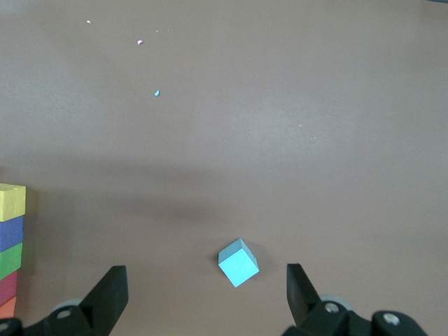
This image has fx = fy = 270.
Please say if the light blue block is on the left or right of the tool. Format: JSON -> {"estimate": "right"}
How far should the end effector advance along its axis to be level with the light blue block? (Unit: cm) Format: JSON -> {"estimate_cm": 34.6}
